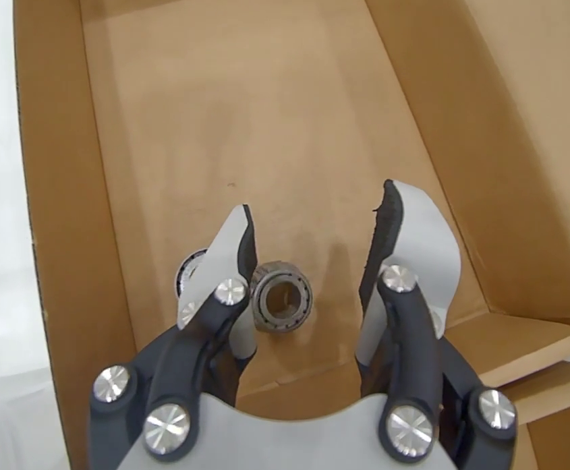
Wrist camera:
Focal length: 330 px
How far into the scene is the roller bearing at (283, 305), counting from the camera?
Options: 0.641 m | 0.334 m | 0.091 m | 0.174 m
0.174 m
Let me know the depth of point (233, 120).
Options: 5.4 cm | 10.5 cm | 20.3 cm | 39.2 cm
20.3 cm
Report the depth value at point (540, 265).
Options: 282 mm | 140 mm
140 mm
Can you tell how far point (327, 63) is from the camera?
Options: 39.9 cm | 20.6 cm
20.6 cm
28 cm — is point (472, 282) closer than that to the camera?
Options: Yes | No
Yes
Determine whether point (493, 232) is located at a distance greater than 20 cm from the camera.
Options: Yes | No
No
